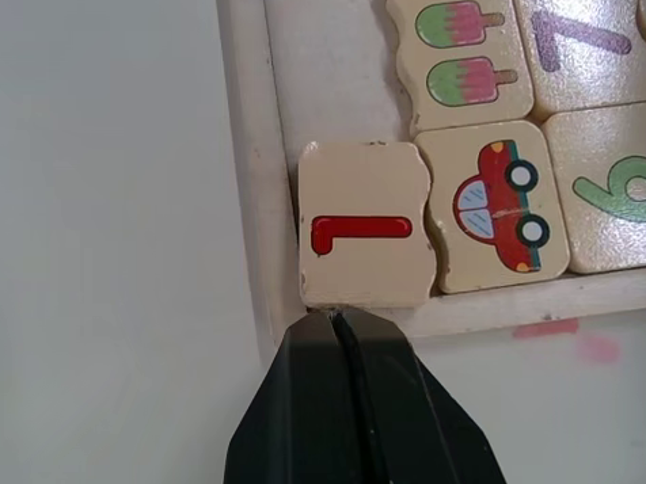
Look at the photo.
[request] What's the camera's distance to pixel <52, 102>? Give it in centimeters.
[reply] 11.9 centimetres
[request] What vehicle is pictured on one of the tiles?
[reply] A red car
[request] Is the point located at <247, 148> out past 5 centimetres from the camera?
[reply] Yes
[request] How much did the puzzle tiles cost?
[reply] Can't tell from the photo
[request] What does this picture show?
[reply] A dark gripper is beside a pale tray holding cream-coloured puzzle tiles with numbers and pictures on them, set on a light surface.
